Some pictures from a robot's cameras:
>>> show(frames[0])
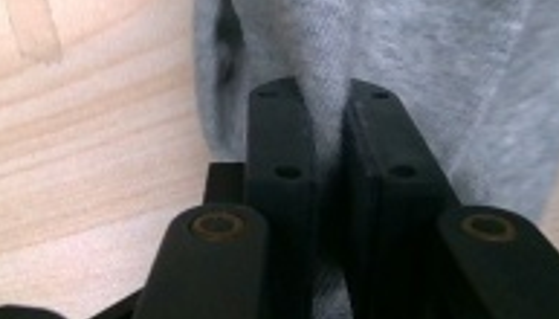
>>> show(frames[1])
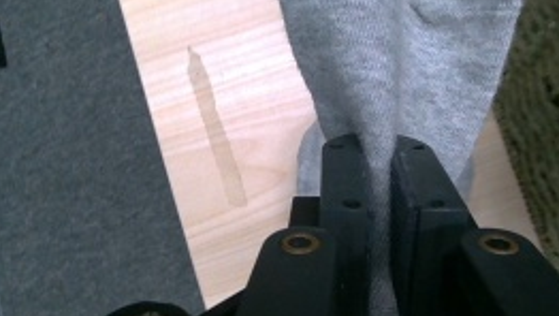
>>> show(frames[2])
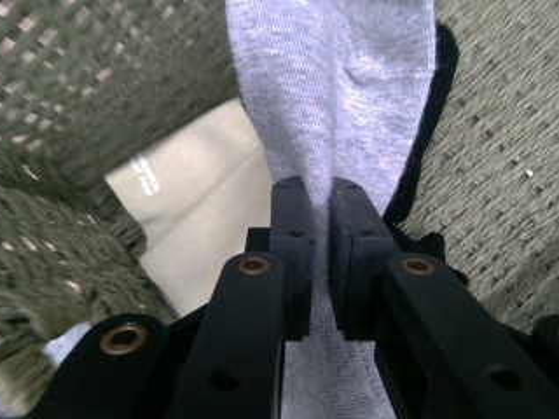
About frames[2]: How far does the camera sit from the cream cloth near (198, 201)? about 173 mm
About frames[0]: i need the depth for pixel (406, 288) about 85 mm
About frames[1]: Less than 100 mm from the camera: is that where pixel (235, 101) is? no
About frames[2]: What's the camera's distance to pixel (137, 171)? about 184 mm
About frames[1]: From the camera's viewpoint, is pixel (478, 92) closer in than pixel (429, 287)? no
